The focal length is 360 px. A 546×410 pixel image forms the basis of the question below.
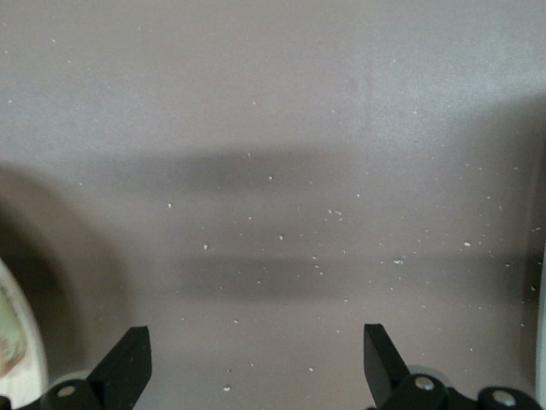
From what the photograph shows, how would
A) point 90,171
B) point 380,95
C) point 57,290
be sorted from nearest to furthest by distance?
point 380,95, point 90,171, point 57,290

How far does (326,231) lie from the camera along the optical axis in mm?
261

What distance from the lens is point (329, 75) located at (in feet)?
0.793

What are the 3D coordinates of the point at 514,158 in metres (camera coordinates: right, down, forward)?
(0.158, -0.030, 0.230)

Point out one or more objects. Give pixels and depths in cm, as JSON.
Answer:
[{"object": "plate", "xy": [28, 378], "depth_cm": 29.1}]

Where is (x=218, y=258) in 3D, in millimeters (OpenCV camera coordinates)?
(-42, 41, 280)

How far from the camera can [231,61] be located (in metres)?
0.252

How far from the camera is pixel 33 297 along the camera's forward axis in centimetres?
31.8

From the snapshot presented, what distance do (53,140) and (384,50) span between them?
258 millimetres

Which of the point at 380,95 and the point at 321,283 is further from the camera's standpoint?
the point at 321,283

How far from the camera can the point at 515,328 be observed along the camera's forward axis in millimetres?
250

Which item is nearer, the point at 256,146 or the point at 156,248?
the point at 256,146

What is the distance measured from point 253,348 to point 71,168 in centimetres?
20.4

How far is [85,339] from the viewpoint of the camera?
1.039ft

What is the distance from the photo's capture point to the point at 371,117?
0.793 feet

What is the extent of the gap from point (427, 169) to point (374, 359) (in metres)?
0.153

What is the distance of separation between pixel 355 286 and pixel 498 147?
0.135m

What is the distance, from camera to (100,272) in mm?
302
